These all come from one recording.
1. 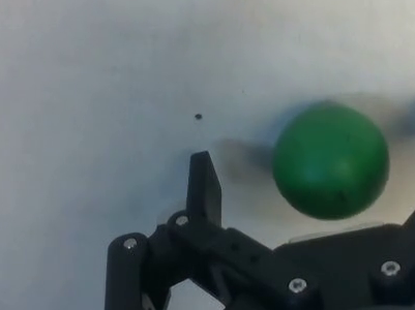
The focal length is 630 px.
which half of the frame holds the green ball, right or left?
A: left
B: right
B: right
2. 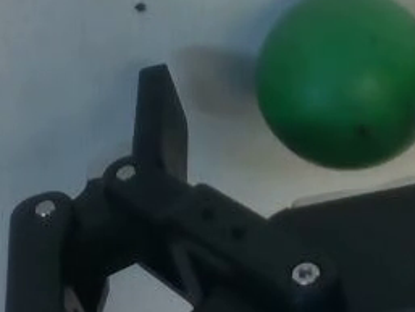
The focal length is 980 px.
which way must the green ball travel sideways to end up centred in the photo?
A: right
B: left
B: left
